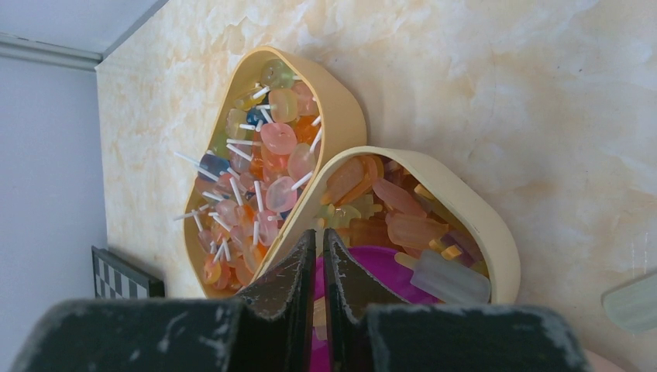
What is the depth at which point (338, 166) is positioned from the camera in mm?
165

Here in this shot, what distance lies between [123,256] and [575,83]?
0.632m

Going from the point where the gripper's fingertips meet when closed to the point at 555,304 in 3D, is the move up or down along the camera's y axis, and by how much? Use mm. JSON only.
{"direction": "down", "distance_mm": 28}

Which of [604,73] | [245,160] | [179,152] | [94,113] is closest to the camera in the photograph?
[604,73]

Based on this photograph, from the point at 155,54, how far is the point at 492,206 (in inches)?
16.96

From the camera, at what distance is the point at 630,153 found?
0.120 meters

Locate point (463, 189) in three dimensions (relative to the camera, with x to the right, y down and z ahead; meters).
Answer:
(0.059, 0.000, 0.147)

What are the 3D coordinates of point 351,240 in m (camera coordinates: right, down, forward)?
(0.011, 0.026, 0.166)

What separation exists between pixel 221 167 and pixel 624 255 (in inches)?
8.82

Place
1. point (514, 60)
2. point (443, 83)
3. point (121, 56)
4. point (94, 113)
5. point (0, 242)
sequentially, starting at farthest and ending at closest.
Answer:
point (94, 113)
point (0, 242)
point (121, 56)
point (443, 83)
point (514, 60)

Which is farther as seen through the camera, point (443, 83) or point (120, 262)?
point (120, 262)

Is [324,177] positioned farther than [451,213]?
Yes

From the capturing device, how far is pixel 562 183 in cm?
13.5

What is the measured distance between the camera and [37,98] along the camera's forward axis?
0.586m

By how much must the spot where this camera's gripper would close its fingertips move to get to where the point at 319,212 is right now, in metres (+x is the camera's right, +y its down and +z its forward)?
(-0.001, -0.007, 0.032)

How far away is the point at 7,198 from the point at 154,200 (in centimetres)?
33.3

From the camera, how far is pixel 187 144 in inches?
14.47

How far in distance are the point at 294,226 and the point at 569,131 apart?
0.135 metres

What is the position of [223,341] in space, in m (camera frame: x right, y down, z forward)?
(-0.010, 0.014, 0.031)

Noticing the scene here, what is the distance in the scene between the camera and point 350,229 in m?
0.168

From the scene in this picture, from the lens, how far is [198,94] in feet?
1.129

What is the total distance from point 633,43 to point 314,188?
13.8cm

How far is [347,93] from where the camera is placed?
0.627 feet

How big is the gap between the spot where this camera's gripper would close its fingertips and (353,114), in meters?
0.073

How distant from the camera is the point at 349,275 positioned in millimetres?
92

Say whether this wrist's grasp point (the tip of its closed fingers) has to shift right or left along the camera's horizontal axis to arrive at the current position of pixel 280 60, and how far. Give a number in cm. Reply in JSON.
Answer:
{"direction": "left", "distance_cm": 2.5}

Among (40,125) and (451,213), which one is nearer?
(451,213)
